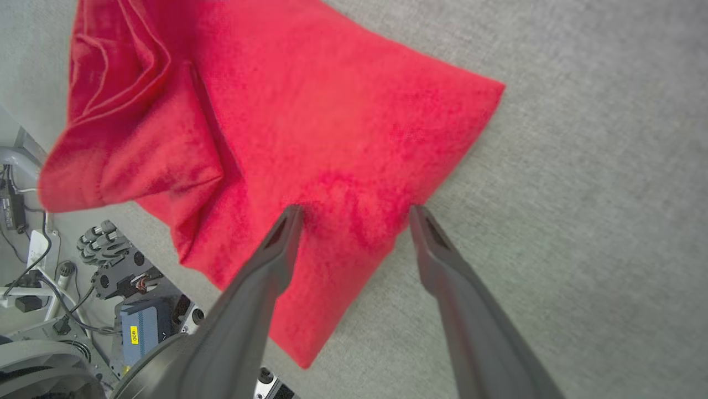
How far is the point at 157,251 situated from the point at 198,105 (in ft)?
0.424

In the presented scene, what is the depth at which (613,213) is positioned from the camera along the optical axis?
11.0 centimetres

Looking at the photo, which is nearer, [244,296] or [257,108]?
[244,296]

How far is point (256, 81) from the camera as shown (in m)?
0.139

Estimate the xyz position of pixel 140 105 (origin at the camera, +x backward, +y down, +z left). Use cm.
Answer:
(-14.0, -4.9, 11.2)

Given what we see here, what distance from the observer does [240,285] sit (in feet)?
0.236

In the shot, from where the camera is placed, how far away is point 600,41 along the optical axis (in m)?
0.109

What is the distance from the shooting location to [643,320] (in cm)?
11.0

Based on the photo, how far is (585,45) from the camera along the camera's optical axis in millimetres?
110

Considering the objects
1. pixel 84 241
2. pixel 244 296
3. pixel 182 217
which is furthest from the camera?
pixel 84 241

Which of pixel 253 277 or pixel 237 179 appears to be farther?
pixel 237 179

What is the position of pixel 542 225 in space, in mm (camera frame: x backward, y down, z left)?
(-118, 13, -85)

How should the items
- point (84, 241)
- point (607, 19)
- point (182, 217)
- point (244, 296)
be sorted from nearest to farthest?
point (244, 296)
point (607, 19)
point (182, 217)
point (84, 241)

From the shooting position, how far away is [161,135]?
0.138 metres

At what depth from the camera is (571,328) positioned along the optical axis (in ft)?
0.387

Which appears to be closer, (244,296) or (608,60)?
(244,296)

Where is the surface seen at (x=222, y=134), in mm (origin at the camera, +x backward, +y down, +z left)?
(-149, -35, 72)

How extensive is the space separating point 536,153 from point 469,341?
0.306ft

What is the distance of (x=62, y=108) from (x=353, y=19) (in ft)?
0.841

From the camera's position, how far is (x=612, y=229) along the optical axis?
0.363ft

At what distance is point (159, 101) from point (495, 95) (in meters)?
0.165

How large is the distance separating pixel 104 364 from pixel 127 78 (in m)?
0.892

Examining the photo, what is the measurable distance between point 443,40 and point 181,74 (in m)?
0.138
